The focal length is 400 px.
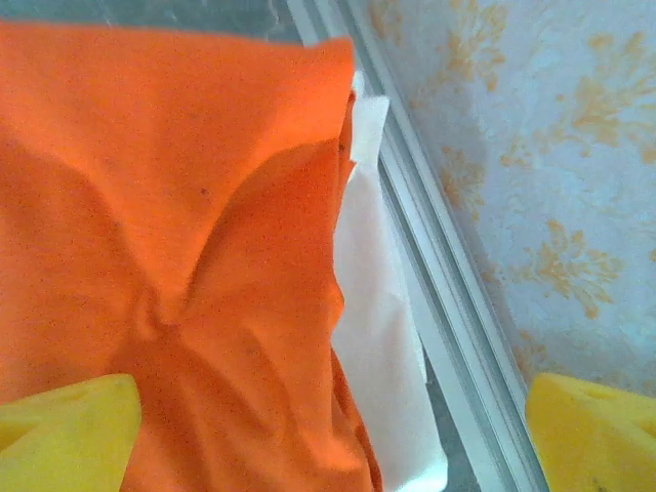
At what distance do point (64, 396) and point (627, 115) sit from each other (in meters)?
0.208

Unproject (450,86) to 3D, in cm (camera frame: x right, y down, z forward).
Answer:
(7.5, -9.9, 25.2)

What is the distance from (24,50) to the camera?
11.1cm

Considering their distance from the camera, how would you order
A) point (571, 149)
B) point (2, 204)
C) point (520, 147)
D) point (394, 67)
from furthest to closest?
1. point (394, 67)
2. point (520, 147)
3. point (571, 149)
4. point (2, 204)

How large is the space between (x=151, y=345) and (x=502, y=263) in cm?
21.8

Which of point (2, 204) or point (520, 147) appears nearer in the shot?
point (2, 204)

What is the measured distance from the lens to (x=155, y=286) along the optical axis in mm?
127

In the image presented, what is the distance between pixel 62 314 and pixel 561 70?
0.720ft

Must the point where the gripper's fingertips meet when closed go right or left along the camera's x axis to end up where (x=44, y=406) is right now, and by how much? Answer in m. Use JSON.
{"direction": "left", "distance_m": 0.054}

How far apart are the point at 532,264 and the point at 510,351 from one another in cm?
6.8

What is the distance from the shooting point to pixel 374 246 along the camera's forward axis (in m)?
0.196

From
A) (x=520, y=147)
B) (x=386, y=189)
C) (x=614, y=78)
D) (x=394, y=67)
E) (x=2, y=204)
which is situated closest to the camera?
(x=2, y=204)

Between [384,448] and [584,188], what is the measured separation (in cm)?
15.1

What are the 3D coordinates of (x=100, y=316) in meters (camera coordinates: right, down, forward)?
(-0.072, 0.023, 0.124)

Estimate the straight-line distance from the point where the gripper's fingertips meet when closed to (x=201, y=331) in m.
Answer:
0.056

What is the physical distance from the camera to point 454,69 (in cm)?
24.5

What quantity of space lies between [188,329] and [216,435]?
0.114ft

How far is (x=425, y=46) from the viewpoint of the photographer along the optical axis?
26.0cm

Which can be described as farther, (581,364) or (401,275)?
(581,364)

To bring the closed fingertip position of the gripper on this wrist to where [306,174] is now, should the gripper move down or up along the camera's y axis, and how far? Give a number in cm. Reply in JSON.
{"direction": "up", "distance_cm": 5.7}

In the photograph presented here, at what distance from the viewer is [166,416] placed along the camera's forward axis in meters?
0.125

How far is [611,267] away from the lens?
19.1 centimetres

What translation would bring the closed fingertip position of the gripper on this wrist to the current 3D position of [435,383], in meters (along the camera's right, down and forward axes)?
(0.059, 0.046, 0.135)

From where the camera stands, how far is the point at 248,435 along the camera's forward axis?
0.127m

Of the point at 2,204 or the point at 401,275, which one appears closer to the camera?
the point at 2,204

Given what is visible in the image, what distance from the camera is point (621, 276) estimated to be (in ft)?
0.614

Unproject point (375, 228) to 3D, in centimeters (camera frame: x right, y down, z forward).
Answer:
(2.1, -0.7, 19.8)
